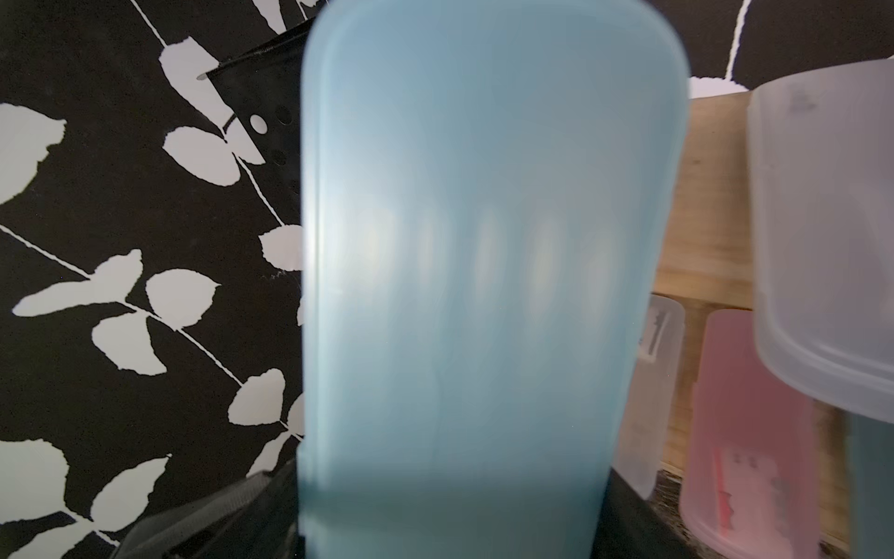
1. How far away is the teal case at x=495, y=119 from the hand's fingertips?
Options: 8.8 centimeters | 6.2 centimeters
8.8 centimeters
